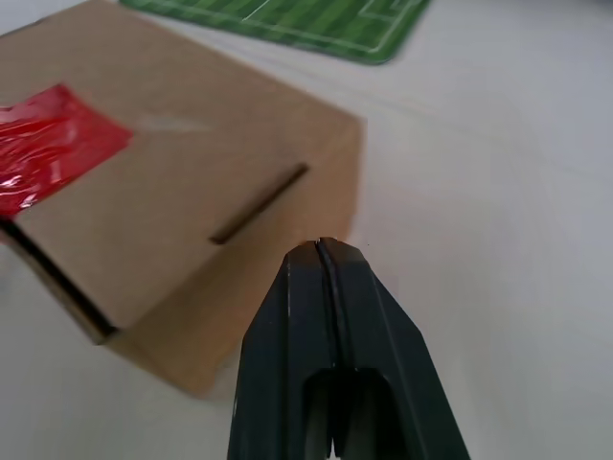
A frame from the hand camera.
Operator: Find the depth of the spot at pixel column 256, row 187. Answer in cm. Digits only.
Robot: 10.6
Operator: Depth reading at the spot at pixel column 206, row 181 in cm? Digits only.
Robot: 10.7
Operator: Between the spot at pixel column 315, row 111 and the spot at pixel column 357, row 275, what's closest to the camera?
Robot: spot at pixel column 357, row 275
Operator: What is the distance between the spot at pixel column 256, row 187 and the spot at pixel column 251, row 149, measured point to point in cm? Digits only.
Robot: 1.6
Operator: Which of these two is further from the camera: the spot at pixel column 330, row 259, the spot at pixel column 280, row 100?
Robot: spot at pixel column 280, row 100
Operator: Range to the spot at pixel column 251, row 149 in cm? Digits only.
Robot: 11.5
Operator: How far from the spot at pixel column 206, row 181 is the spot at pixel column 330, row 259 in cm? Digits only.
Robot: 4.9
